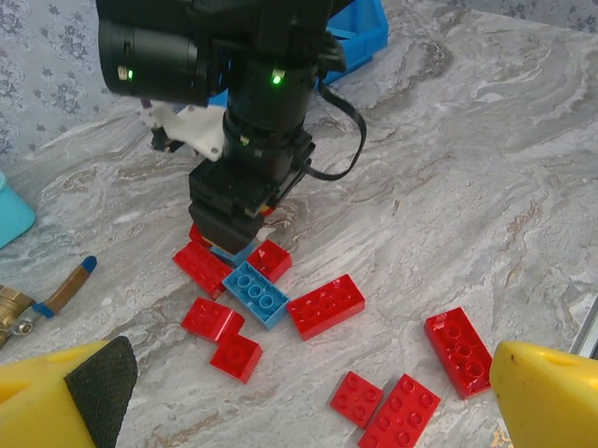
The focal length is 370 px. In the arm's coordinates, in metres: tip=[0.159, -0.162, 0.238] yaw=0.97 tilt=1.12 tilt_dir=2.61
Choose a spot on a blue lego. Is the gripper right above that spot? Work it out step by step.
Blue lego: pixel (264, 301)
Where the gripper would land: below the picture
Gap right in the picture: about -0.069 m
Gap up in the picture: about 0.125 m
Picture right, in the arm's axes = (cos(yaw), sin(yaw)) = (cos(0.97), sin(0.97)) = (0.565, 0.825)
Picture up, in the arm's axes = (-sin(yaw), cos(yaw)) = (-0.825, 0.565)
Move = gap right * picture right + gap up * picture up = -0.069 * (0.565, 0.825) + 0.125 * (-0.825, 0.565) = (-0.142, 0.014) m
Target = tip + move = (0.159, -0.162) + (-0.142, 0.014) = (0.017, -0.148) m
Length of the move = sqrt((-0.142)^2 + 0.014^2) = 0.143 m
Lined up (within 0.02 m)? 0.143 >= 0.02, so no
